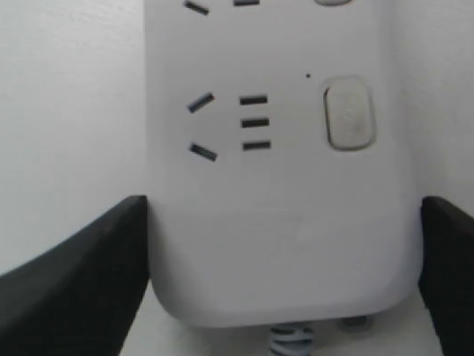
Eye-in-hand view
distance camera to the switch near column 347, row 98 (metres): 0.112
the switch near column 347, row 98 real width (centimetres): 1.2
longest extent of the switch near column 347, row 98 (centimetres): 1.8
